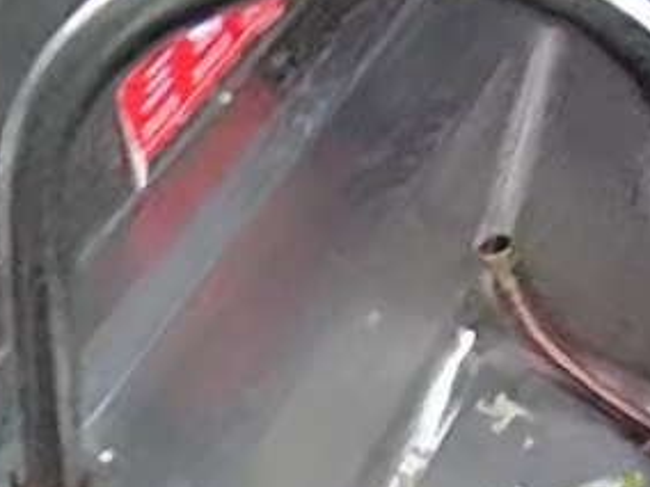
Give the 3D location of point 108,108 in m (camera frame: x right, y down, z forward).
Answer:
(-0.080, -0.050, 0.518)

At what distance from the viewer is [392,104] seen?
29.99 inches

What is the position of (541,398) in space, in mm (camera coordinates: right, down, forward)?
(130, 94, 851)

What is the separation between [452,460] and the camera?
0.799m

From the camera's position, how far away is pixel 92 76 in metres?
0.295

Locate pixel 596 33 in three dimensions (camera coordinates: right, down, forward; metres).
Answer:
(0.053, -0.041, 0.280)

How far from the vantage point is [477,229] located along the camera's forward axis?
2.644 ft

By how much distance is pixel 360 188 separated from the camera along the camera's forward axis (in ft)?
2.615

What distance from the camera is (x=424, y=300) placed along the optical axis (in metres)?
0.840

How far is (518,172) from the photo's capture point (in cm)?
77.5

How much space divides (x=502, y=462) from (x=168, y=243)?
274 mm

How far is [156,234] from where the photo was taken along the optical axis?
2.085 feet

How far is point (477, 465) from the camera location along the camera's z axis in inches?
31.52

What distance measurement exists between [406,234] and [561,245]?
8.8 centimetres

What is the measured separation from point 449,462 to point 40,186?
20.67 inches

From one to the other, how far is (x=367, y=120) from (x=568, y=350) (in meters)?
0.191
